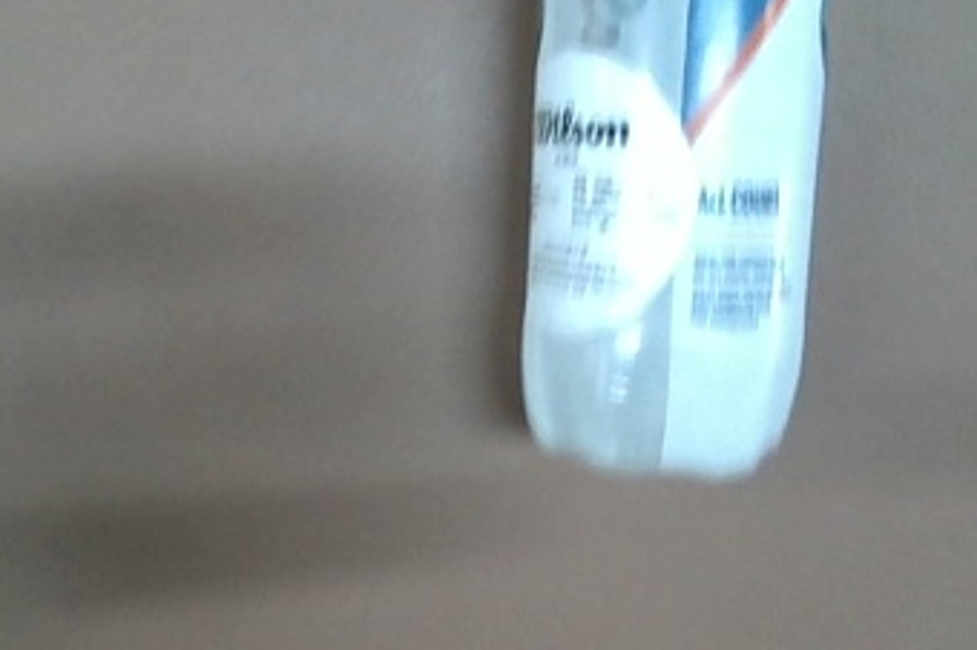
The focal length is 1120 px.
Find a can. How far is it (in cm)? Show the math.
Position in the image: (679, 84)
Endpoints: (534, 76), (824, 97)
Size in the image = √((824 − 534)² + (97 − 76)²) = 291 px
Physical size ≈ 6.8 cm
Depth = focal length × physical size / size in the image = 1120 × 6.8 / 291 = 26.2 cm
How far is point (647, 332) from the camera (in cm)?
26.7
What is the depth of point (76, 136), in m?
0.311
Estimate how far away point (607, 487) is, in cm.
34.6
